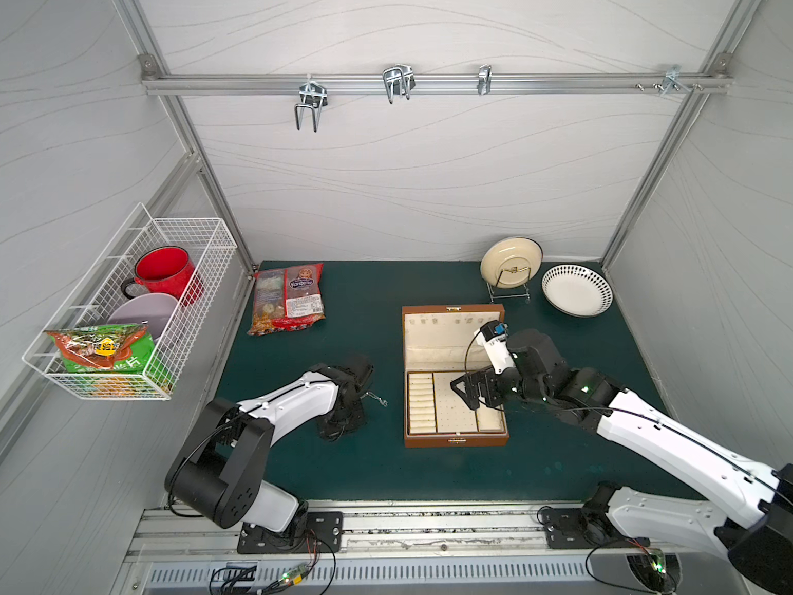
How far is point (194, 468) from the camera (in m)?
0.448
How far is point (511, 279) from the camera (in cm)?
107.5
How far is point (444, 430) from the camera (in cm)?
82.9
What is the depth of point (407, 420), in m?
0.842
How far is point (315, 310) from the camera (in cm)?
106.7
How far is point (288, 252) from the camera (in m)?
1.234
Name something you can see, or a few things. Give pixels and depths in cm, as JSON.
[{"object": "thin jewelry chain", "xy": [385, 403], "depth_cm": 93.1}, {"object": "cream plate on stand", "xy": [509, 262], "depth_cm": 103.0}, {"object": "wire plate stand", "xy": [525, 296], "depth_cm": 112.3}, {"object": "red enamel mug", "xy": [168, 268], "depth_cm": 66.6}, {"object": "grey plate in basket", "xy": [159, 305], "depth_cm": 64.7}, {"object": "red candy bag", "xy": [287, 298], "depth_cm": 108.3}]
